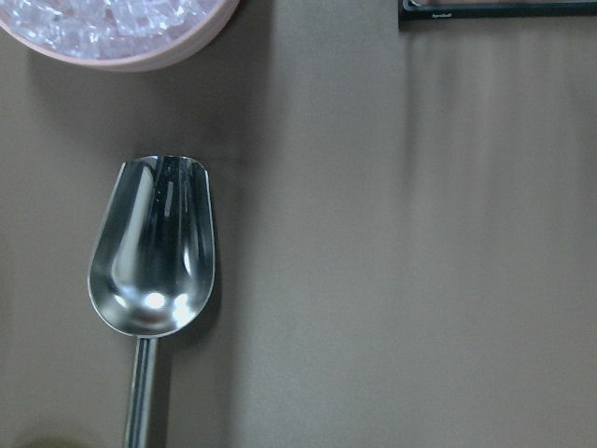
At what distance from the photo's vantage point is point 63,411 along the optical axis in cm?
37.0

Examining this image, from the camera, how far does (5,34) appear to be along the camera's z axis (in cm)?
37.0

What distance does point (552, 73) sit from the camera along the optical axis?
36.1 centimetres

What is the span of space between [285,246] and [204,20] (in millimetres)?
183

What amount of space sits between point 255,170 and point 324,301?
0.126 meters

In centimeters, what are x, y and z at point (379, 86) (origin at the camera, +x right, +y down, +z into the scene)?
(6.7, -11.5, 36.4)

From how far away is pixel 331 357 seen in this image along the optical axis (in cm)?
36.7

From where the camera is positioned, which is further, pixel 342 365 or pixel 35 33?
pixel 342 365

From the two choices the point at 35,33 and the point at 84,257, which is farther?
the point at 84,257

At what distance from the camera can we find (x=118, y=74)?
0.368 metres

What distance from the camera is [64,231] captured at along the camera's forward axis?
0.371 m

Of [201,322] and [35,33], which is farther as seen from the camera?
[201,322]

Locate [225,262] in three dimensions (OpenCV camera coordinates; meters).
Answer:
(-0.064, 0.034, 0.368)

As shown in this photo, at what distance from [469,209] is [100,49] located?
310mm

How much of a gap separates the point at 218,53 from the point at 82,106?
12.6cm

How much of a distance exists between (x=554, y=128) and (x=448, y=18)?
0.128 meters

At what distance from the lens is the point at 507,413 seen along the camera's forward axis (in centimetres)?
36.5

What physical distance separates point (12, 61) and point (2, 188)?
0.110 metres

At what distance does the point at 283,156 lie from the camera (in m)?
0.366

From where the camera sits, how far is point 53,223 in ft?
1.218

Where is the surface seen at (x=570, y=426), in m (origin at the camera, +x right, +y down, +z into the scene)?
(0.230, 0.173, 0.364)
